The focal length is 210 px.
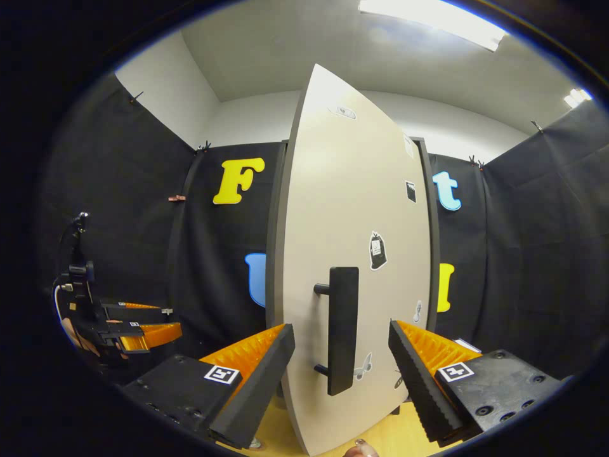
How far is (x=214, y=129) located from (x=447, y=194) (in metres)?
1.64

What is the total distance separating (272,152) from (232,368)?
101.4 centimetres

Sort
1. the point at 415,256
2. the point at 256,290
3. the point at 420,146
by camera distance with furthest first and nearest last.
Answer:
the point at 256,290 > the point at 420,146 > the point at 415,256

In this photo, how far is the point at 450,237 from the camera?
32.56 inches

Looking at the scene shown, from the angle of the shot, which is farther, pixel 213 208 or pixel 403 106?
pixel 403 106

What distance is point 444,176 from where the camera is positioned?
0.89 meters

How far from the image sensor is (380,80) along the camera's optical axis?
1325mm

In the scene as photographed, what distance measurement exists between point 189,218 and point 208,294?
1.357 ft

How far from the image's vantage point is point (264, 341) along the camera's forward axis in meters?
0.11

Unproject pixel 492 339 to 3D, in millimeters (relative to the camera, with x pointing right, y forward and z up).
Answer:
(933, 548, -661)

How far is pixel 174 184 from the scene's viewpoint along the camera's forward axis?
0.86m

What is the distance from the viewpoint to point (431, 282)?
0.34 metres

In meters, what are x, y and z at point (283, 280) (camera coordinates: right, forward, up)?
(-0.017, 0.152, -0.046)

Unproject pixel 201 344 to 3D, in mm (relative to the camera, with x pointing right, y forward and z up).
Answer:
(-539, 757, -625)

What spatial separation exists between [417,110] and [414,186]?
1.71m

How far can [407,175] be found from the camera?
327 mm

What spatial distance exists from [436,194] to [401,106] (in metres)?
1.18

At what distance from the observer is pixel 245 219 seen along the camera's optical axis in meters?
0.88

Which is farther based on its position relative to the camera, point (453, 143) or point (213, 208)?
point (453, 143)

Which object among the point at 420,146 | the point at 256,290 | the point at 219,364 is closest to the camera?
the point at 219,364

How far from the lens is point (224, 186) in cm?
92.4

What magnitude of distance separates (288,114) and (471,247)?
1.58 m
